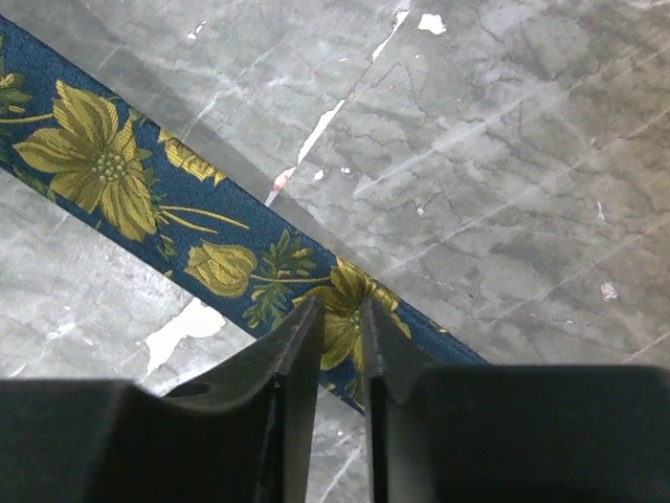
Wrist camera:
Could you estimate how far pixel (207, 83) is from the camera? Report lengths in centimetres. 14.7 cm
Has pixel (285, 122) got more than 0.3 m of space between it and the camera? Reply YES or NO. NO
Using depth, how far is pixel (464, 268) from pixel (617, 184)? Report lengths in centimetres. 6.1 cm
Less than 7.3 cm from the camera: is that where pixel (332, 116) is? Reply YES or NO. NO
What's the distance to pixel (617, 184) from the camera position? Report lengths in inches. 6.0 in
